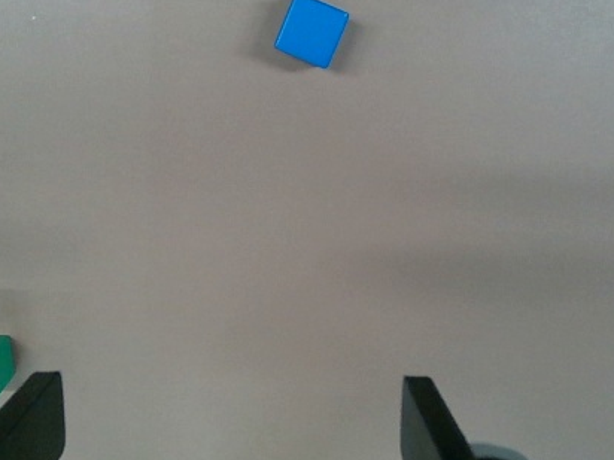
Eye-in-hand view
> Is the blue block @ [313, 26] left or right of the robot hand?
Relative to my fingers, the blue block @ [313, 26] is on my right.
> Robot, how far forward along the gripper's axis is the blue block @ [313, 26] from your fingertips? [m]
The axial distance from the jaws to the blue block @ [313, 26] is 0.340 m.
> up/down in my cam frame to face the blue block @ [313, 26]
Pointing the TCP at the blue block @ [313, 26] means moving it in the image up.
